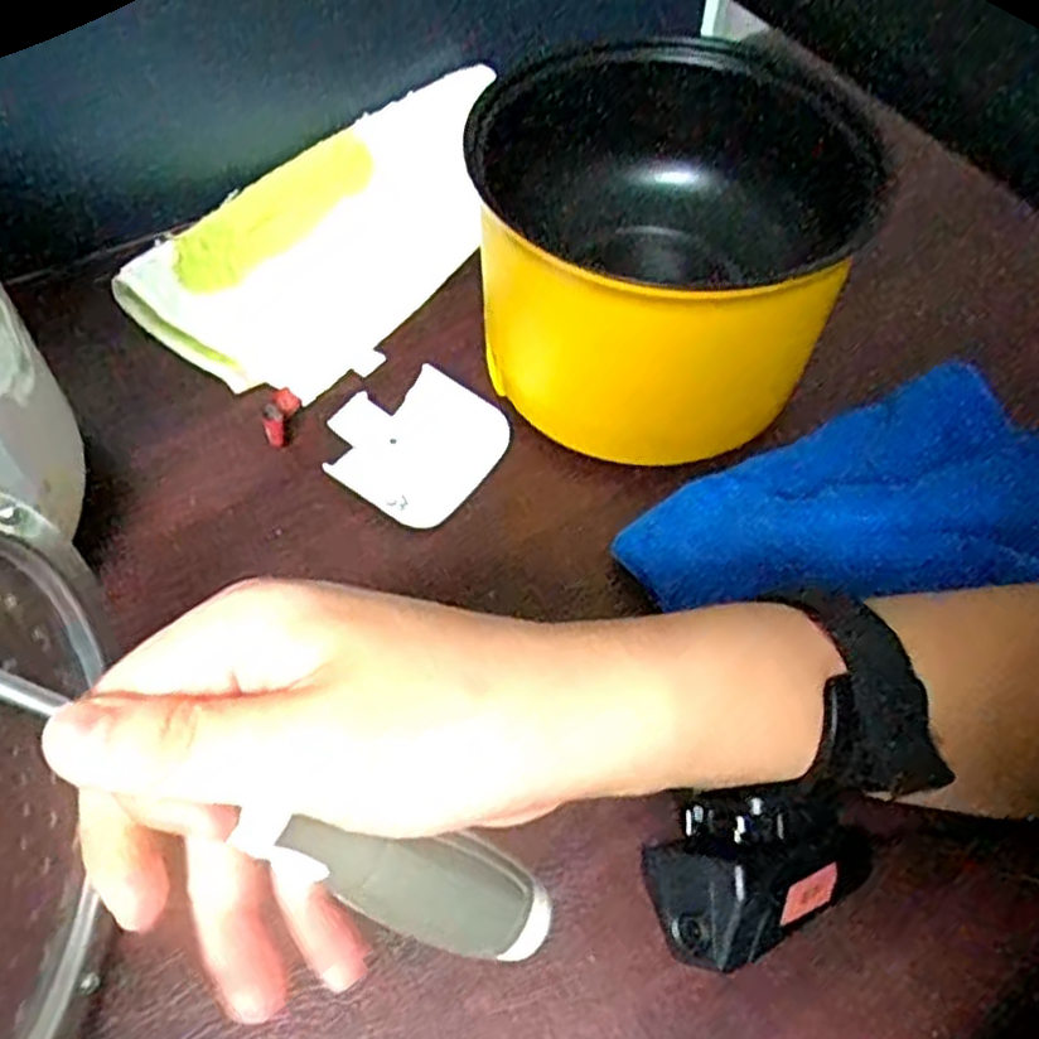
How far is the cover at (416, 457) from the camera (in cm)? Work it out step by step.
Edge pixels: (348, 401), (476, 490)
Actual size ≈ 7.5 cm
Size in the image = √((476 - 348)² + (490 - 401)²) = 156 px
Focal length ≈ 910 px
Depth = focal length · actual size / size in the image = 910 · 7.5 / 156 = 43.8 cm
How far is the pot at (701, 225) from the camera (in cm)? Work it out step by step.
Edge pixels: (674, 37), (674, 465)
Actual size ≈ 20.5 cm
Size in the image = 465 - 37 = 428 px
Depth = focal length · actual size / size in the image = 910 · 20.5 / 428 = 43.6 cm
